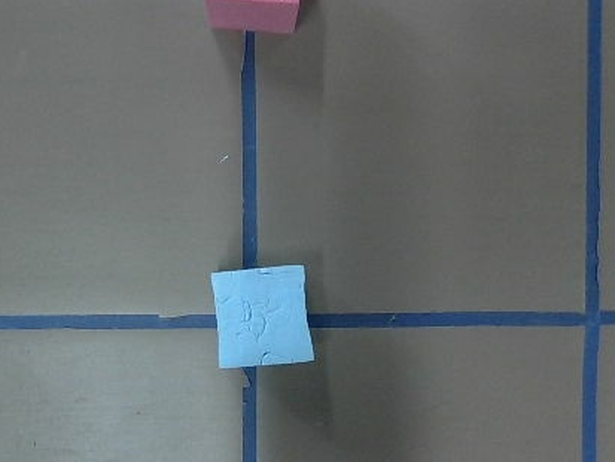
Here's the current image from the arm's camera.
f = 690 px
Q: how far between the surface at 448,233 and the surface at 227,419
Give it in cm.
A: 20.4
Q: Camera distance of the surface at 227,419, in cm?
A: 47.9
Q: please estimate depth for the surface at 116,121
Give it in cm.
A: 48.1
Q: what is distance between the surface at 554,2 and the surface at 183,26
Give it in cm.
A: 26.0
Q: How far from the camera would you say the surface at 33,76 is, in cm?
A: 47.5
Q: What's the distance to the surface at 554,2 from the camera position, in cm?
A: 50.9
